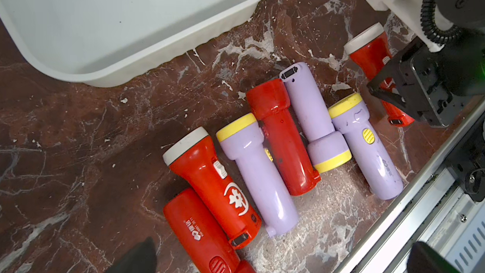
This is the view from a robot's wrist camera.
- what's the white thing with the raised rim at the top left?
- a white plastic bin or tray
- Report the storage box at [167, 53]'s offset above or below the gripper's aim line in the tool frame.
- up by 1.4 cm
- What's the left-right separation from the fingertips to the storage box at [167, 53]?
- left by 11.4 cm
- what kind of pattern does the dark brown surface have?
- marble-like, with pale veins
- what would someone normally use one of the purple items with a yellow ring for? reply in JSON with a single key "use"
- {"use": "lighting up dark places"}
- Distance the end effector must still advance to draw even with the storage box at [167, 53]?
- approximately 19.8 cm
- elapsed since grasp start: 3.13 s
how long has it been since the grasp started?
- It's been 3.13 s since the grasp started.
